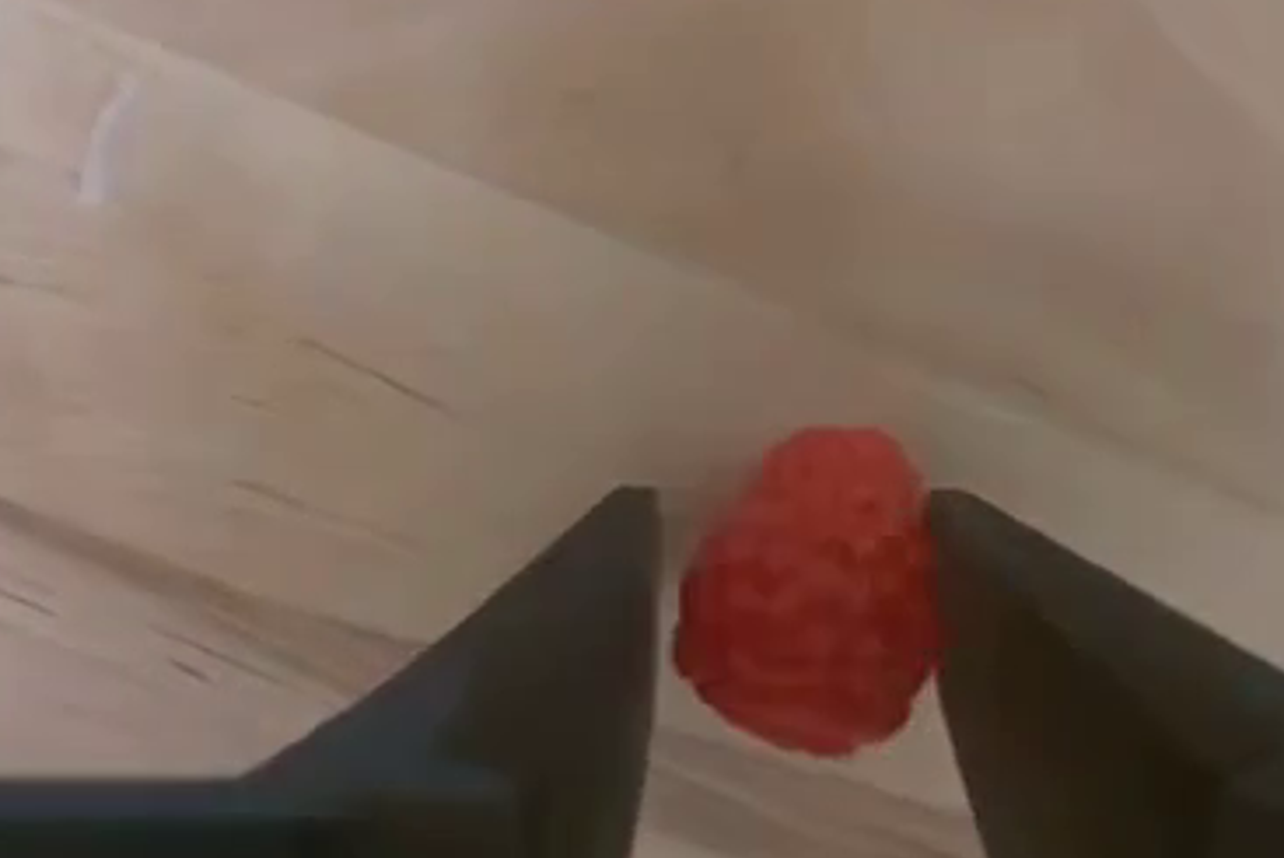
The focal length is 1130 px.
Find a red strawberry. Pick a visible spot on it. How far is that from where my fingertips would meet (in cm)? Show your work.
Where the fingertips would meet: at (807, 528), depth ~ 10.9 cm
Red strawberry: at (813, 611), depth ~ 9.6 cm
Forward = object depth - fingertip depth = 9.6 - 10.9 = -1.3 cm
Right of the fingertips ~ -0.1 cm
Down from the fingertips ~ 0.5 cm
Total distance = sqrt(forward**2 + right**2 + down**2) = sqrt((-1.3)**2 + (-0.1)**2 + 0.5**2) = 1.4 cm
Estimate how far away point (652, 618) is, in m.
0.09
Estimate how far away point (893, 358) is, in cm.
11.3
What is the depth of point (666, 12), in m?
0.10
